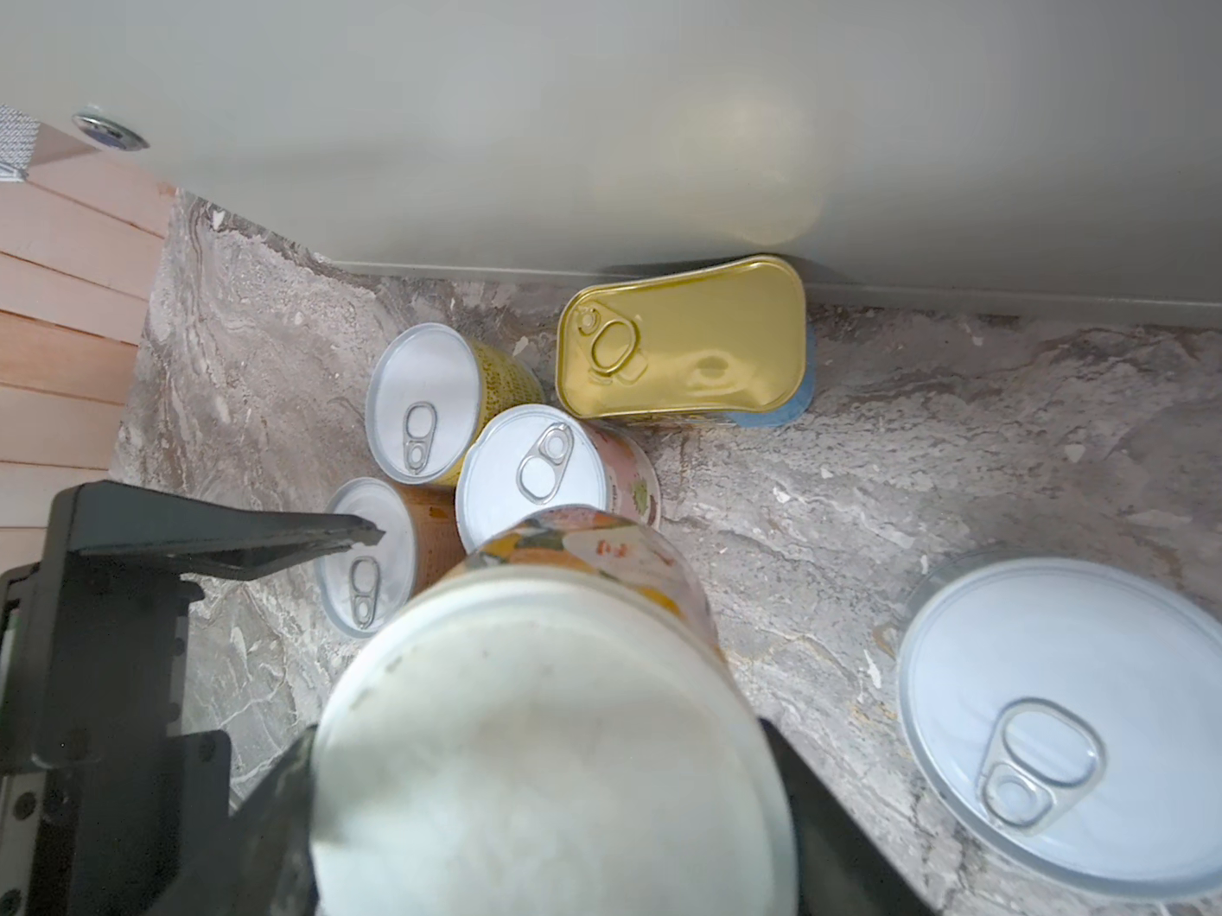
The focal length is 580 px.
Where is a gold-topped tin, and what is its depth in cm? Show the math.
Pixel: (675, 345)
Opposite edges: (557, 344), (806, 331)
Apparent span = sqrt((806 - 557)^2 + (344 - 331)^2) = 249 px
Actual span: about 10.1 cm
Distance = focal length * actual span / apparent span = 580 * 10.1 / 249 = 23.5 cm
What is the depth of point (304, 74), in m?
0.171
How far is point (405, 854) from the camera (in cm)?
7.4
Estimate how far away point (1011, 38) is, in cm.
10.1
